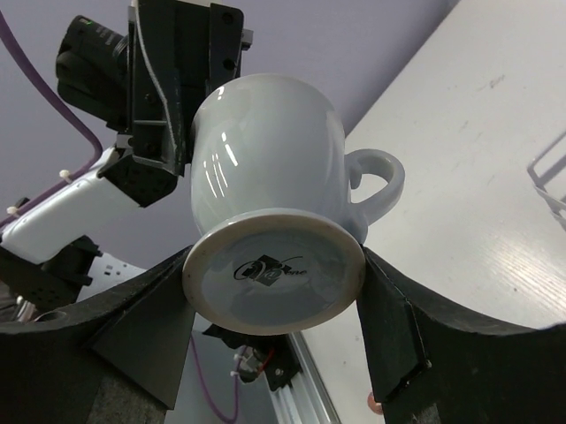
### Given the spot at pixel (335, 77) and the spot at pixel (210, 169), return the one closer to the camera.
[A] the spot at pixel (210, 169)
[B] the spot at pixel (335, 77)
A

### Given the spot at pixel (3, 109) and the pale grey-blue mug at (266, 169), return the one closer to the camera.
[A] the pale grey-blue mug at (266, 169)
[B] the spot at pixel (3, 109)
A

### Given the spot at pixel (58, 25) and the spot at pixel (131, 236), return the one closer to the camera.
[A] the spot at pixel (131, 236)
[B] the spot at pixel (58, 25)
B

